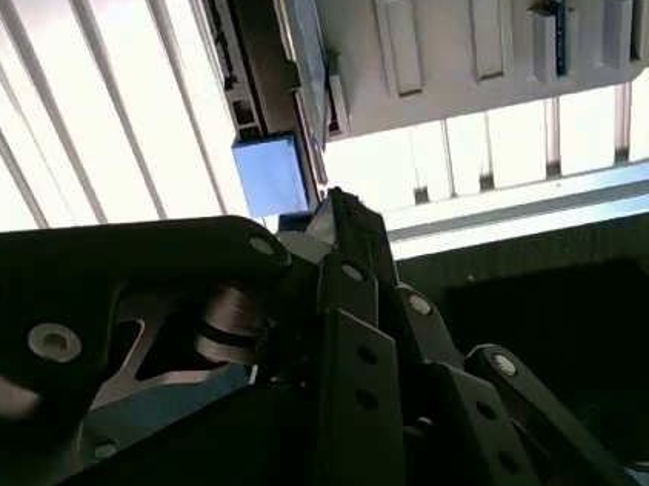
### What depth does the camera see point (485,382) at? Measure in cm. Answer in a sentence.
Point (485,382) is at a depth of 10.7 centimetres.

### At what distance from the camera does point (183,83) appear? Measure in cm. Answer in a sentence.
Relative to the camera, point (183,83) sits at a depth of 34.4 centimetres.

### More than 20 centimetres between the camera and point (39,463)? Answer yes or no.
No

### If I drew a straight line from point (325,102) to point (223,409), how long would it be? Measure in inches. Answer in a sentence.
The Euclidean distance from point (325,102) to point (223,409) measures 8.3 inches.

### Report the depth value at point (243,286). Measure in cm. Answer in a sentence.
Measured from the camera, point (243,286) is 11.0 centimetres away.

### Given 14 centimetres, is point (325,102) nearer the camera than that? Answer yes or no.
No

